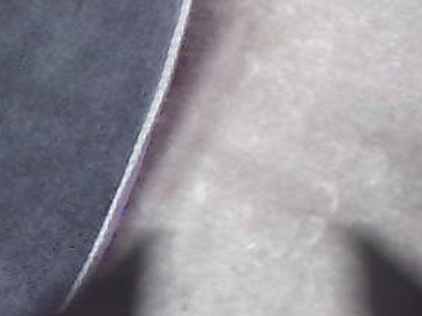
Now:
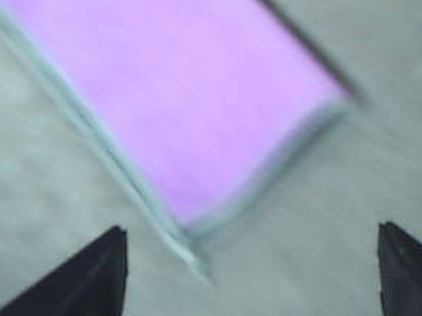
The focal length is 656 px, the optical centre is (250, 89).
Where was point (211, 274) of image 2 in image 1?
out of view
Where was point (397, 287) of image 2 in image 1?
on the gripper
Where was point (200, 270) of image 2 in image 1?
out of view
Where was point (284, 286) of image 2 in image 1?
out of view
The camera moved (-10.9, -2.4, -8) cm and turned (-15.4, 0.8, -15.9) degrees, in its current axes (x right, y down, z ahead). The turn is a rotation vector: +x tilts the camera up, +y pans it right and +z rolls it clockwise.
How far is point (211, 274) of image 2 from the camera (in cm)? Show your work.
Match in image 1: out of view, so can't triangulate
Estimated depth: about 33.8 cm
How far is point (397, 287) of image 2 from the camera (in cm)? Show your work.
Match in image 1: it moves with the camera, so can't triangulate
Estimated depth: about 10.8 cm
